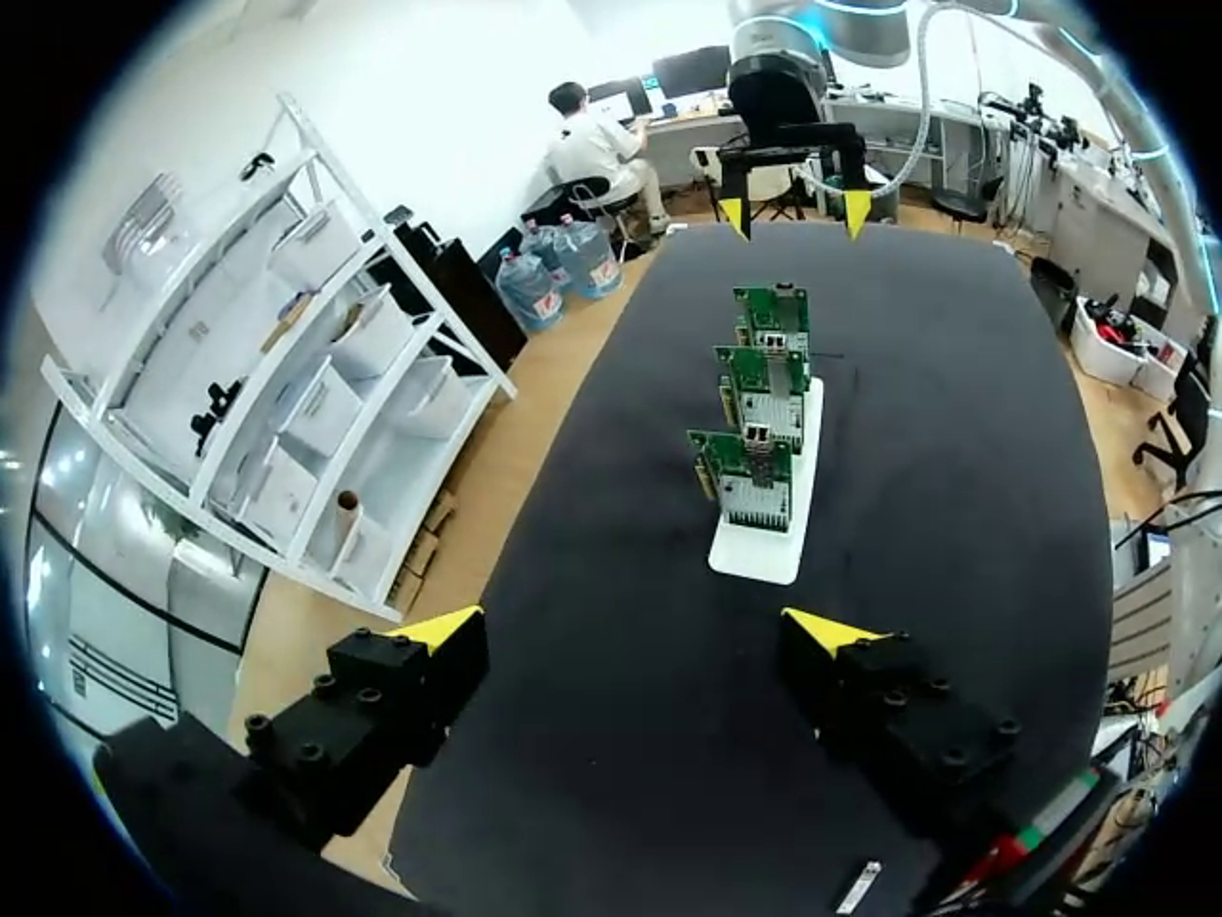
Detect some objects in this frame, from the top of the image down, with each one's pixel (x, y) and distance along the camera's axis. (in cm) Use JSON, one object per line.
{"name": "black office chair", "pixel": [585, 193], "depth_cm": 185.5}
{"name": "large water bottle", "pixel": [537, 241], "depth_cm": 192.7}
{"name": "large water bottle", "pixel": [583, 249], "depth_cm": 179.8}
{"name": "large water bottle", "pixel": [531, 293], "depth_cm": 188.5}
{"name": "green circuit board", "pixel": [774, 318], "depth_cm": 31.7}
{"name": "white plastic bin", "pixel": [380, 329], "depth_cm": 118.5}
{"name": "white plastic bin", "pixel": [430, 402], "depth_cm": 143.2}
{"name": "white plastic bin", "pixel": [325, 409], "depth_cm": 103.6}
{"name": "cardboard box", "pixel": [443, 503], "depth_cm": 150.5}
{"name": "cardboard box", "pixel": [424, 545], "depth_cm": 143.1}
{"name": "white plastic bin", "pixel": [363, 556], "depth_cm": 120.2}

